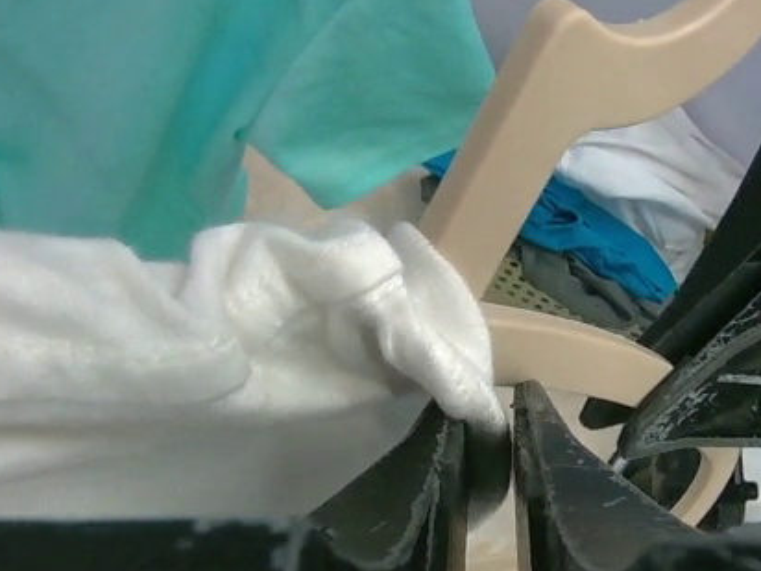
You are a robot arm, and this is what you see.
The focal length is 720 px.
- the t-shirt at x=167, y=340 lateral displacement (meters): left 0.052
